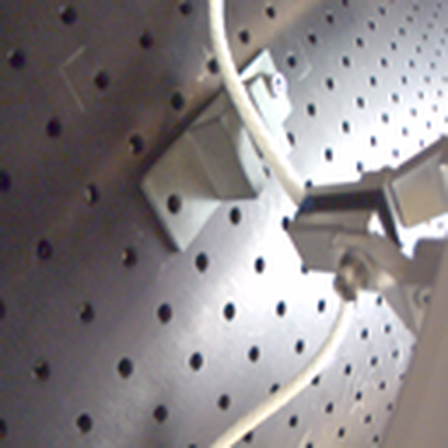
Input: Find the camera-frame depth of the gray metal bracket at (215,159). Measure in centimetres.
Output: ~15.5 centimetres.
